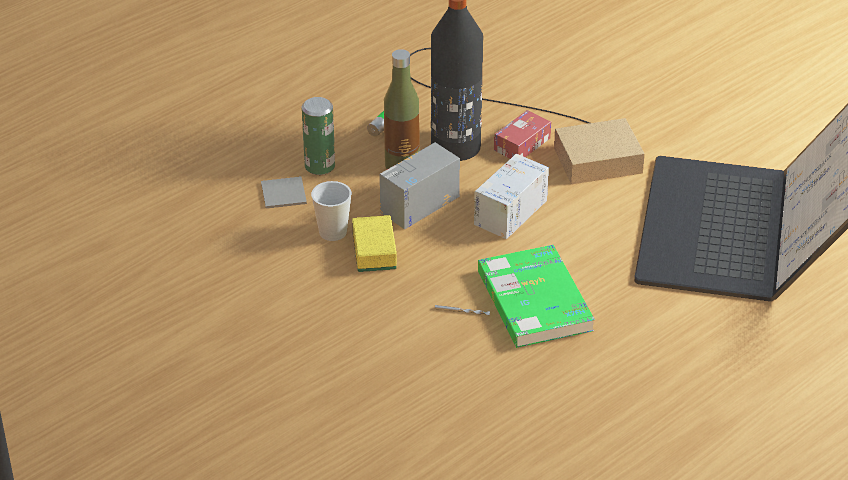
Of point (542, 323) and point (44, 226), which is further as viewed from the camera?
point (44, 226)

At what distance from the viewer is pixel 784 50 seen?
3.633 meters

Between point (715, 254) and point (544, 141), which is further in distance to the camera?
point (544, 141)

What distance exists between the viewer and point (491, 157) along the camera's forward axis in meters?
3.385

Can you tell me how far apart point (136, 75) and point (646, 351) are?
114.3 cm

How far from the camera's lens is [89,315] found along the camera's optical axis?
10.088ft

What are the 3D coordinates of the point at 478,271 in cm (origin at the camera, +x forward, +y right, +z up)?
(315.2, 8.9, -5.1)

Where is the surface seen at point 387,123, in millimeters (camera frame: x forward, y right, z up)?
(3291, -62, 198)

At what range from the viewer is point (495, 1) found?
12.335 feet

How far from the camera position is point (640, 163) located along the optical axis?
131.24 inches

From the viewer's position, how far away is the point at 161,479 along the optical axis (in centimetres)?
280.7

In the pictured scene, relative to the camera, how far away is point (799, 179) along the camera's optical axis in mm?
3246

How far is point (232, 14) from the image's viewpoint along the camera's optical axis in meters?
3.726

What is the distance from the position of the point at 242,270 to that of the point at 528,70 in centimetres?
74.3

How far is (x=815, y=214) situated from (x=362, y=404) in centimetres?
79.4

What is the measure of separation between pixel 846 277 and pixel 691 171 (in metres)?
0.345

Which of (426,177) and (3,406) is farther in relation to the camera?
(426,177)
